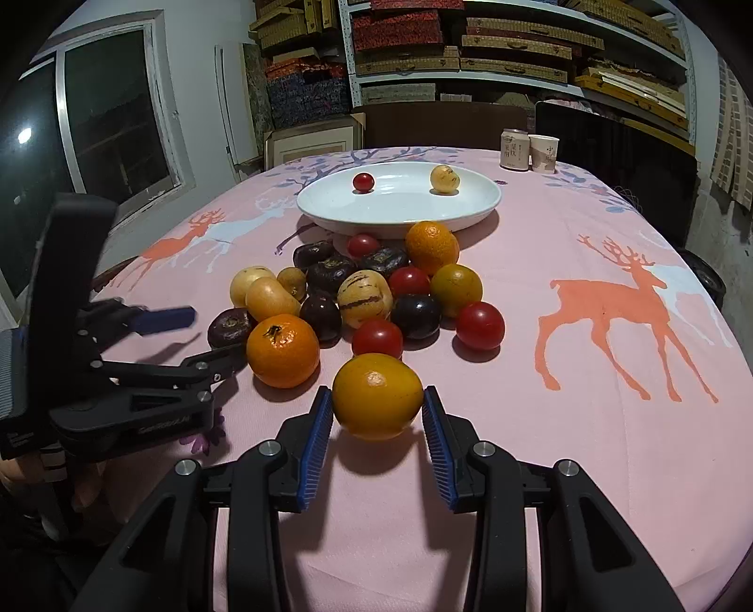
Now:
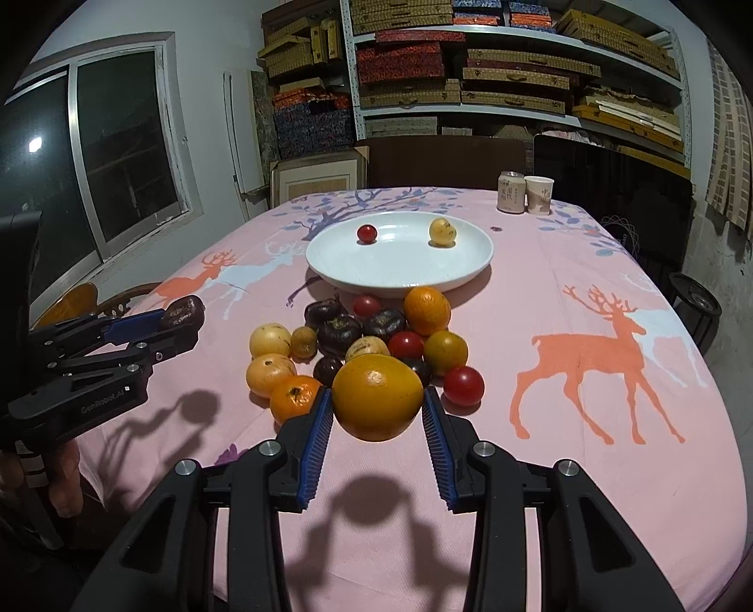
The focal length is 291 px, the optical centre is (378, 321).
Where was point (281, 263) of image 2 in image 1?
[272, 216]
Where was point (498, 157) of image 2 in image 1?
[498, 122]
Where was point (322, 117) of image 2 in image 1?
[317, 86]
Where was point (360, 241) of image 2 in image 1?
[356, 191]
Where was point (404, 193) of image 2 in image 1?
[402, 152]
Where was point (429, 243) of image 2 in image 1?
[431, 191]
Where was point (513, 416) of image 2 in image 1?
[539, 363]
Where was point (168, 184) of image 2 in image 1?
[159, 159]
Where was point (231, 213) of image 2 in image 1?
[224, 184]
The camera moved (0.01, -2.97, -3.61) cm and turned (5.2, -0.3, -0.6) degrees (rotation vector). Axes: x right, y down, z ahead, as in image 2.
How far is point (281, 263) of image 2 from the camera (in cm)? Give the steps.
Match in image 1: (272, 216)
Lens distortion: too large to triangulate
Estimated depth ≈ 44.7 cm
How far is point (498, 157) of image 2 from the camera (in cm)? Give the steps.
Match in image 1: (498, 122)
Lens distortion: too large to triangulate
Estimated depth ≈ 118.1 cm
